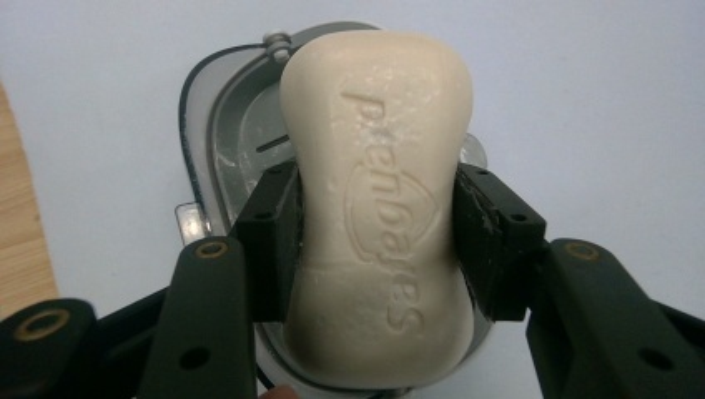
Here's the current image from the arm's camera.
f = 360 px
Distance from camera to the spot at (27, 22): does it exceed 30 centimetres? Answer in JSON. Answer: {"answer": false}
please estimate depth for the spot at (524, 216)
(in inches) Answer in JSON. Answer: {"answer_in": 2.9}
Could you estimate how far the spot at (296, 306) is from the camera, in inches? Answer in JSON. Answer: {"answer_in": 3.3}
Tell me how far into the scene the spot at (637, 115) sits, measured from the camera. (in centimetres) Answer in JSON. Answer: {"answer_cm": 17.7}
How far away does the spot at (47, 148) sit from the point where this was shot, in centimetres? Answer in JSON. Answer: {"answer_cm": 15.7}
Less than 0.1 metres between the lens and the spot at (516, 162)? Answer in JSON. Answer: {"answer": false}
